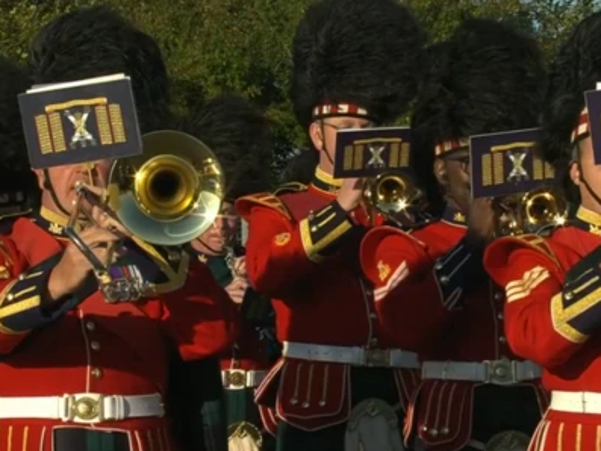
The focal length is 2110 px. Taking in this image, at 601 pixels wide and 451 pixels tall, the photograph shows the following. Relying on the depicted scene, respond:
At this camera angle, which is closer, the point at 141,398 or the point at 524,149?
the point at 141,398

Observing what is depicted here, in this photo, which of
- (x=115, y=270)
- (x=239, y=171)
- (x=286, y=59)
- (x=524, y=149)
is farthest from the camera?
(x=286, y=59)

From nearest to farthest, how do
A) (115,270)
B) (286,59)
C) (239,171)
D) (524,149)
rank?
(115,270) < (524,149) < (239,171) < (286,59)

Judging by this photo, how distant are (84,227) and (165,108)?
1104 millimetres

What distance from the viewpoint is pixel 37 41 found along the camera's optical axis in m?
6.52

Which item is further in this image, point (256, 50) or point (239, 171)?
point (256, 50)

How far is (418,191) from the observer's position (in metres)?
7.94

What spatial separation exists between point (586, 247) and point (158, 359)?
1.24m

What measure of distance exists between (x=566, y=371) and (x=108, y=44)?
1.78 metres

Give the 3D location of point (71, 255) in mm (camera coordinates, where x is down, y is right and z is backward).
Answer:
(76, -585, -5417)

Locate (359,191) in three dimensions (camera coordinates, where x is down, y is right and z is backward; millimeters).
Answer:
(-123, 213, -7600)

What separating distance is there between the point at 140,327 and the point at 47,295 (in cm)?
49

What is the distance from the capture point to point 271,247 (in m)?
7.78

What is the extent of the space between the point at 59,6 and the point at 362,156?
18354mm

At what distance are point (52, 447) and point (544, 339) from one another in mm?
1361

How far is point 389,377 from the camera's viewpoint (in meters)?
8.20

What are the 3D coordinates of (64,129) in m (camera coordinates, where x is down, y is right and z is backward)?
(-0.25, -0.61, -5.51)

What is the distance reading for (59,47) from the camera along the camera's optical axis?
6462 millimetres

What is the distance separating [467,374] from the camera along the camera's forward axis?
24.6ft

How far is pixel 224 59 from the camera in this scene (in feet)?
74.4

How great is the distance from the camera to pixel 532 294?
5.77m

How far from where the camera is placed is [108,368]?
5.80m

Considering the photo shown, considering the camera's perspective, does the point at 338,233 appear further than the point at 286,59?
No
